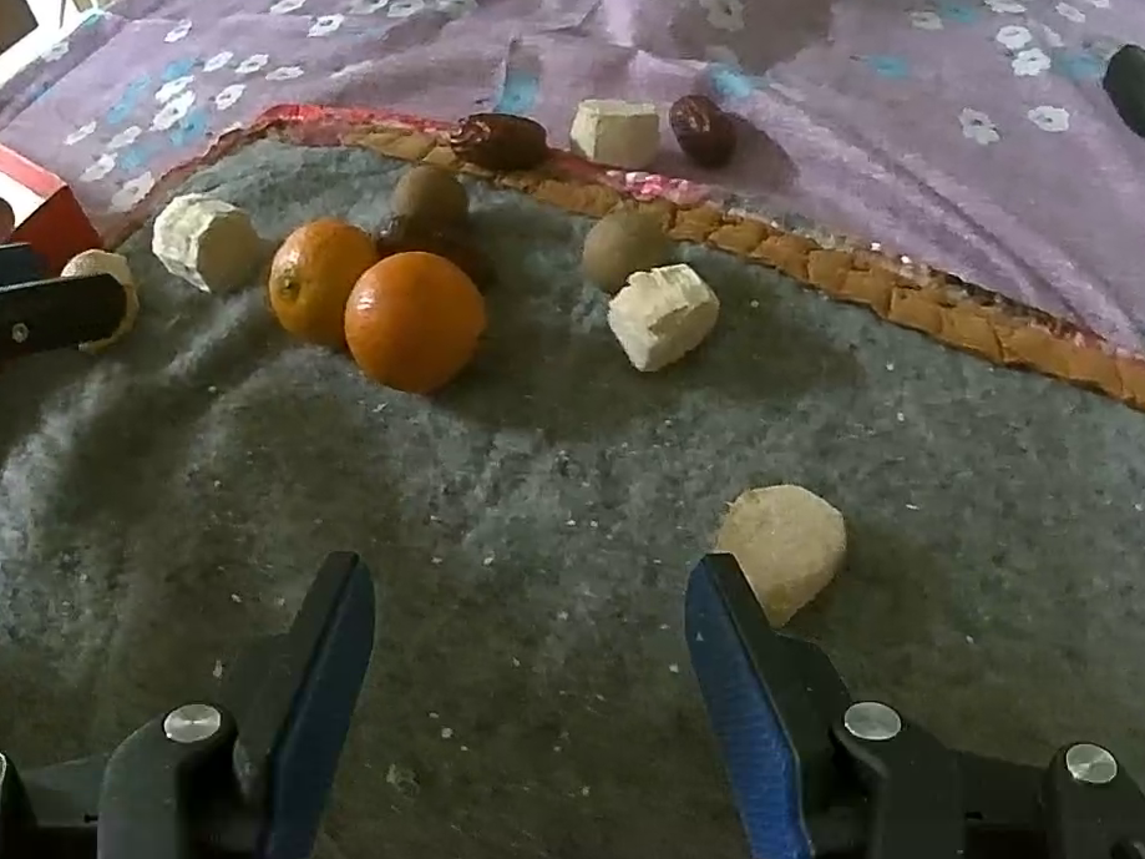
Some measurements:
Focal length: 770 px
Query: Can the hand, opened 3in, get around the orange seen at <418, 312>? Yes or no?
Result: Yes
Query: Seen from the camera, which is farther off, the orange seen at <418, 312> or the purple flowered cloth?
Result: The purple flowered cloth
